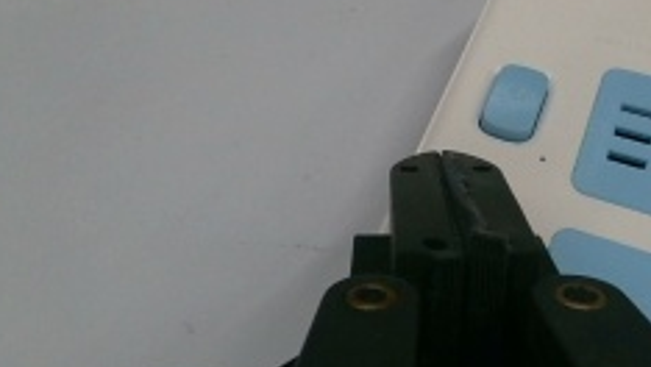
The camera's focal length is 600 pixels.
the blue switch at pixel (513, 101) depth estimate: 0.125m
the strip at pixel (627, 20) range from camera: 0.135m
closer to viewer point (140, 132) vs point (591, 157): Point (591, 157)
line length the blue switch at pixel (513, 101) to point (140, 132): 0.106m
point (638, 84) distance to camera: 0.124m
point (185, 312) distance from viewpoint: 0.146m
the strip at pixel (627, 20) → point (371, 279) length: 0.102m
